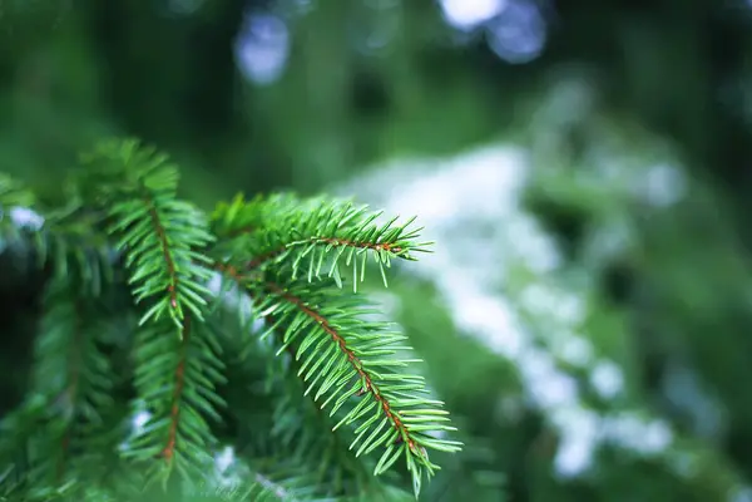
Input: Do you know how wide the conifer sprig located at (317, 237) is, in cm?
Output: around 3.2 cm
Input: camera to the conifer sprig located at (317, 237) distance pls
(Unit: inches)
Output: around 15.7 in
